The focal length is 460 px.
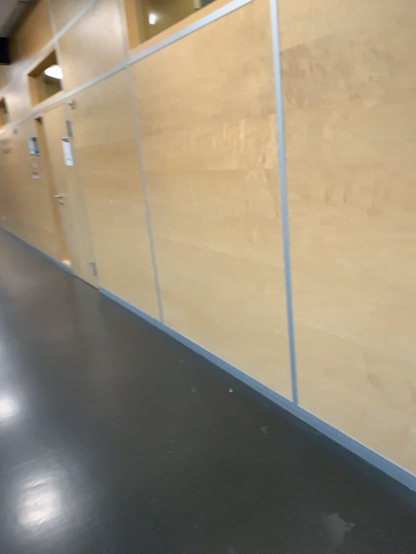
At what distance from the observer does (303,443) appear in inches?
87.8

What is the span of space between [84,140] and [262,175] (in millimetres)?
2782

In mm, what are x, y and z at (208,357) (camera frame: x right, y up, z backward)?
(7, -604, -3223)

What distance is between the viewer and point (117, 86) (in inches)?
140

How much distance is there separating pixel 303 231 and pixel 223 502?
1221 mm

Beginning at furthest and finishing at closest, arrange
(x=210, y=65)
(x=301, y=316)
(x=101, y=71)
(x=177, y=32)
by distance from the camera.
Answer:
1. (x=101, y=71)
2. (x=177, y=32)
3. (x=210, y=65)
4. (x=301, y=316)

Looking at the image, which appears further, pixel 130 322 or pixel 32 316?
pixel 32 316

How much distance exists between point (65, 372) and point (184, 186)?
1545mm

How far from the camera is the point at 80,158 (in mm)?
4762

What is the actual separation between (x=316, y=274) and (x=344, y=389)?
0.54 m

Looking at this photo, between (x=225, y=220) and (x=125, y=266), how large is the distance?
1.82 meters

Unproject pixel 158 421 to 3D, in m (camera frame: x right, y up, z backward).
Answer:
(-0.27, -0.83, -2.54)

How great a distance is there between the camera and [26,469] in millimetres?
2244

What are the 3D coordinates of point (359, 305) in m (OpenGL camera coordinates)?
(0.63, -0.14, -1.91)

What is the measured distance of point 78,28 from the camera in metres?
4.01

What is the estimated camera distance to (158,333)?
3.84 m

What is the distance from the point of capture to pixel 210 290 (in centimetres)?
298

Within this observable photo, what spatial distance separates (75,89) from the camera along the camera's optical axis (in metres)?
4.32

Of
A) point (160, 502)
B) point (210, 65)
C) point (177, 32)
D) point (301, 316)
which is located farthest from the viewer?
point (177, 32)

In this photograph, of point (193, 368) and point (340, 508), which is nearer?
point (340, 508)

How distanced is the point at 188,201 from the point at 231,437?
57.9 inches

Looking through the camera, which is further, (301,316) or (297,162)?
(301,316)

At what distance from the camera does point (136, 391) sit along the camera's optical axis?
9.48 ft
